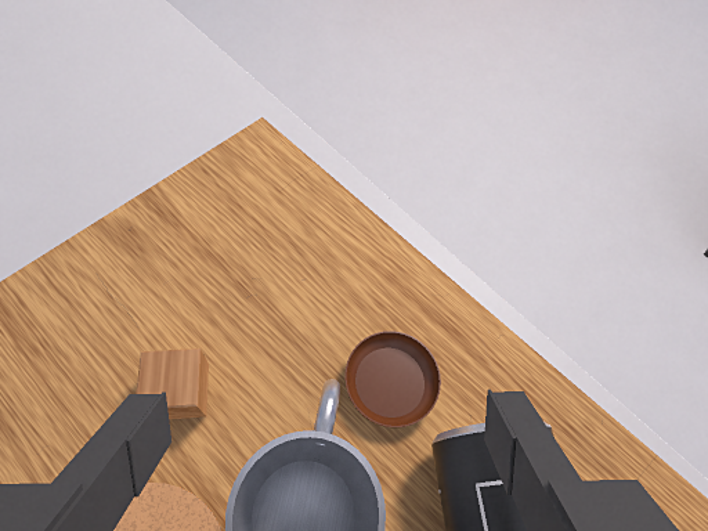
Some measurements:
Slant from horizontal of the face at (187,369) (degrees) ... 0 degrees
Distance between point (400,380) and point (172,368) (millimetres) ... 156 mm
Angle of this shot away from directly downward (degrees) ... 28 degrees
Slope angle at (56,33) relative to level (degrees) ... 0 degrees
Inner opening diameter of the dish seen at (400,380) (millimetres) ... 66 mm
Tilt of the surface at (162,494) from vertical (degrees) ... 90 degrees
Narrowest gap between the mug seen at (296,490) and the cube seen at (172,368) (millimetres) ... 55 mm
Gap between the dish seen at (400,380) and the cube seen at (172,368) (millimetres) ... 94 mm
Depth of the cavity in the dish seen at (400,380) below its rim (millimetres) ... 13 mm
